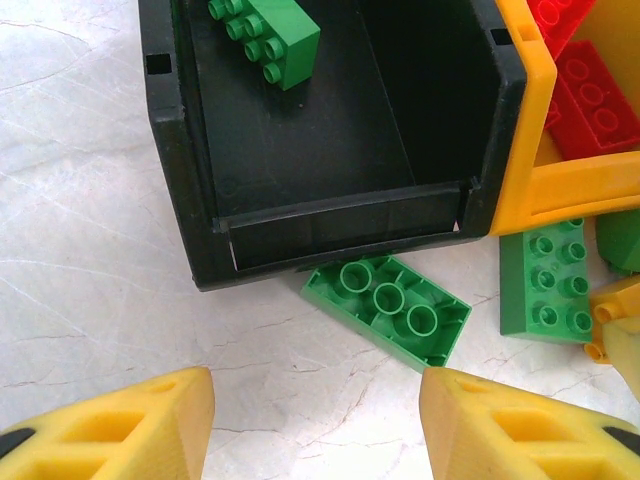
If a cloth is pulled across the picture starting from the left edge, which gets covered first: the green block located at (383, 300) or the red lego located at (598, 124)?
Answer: the green block
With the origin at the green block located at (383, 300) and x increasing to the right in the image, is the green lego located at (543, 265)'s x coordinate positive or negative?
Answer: positive
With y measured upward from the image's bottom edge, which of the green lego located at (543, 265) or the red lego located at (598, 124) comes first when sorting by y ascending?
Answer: the green lego
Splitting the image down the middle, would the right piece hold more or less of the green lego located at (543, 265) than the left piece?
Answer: more
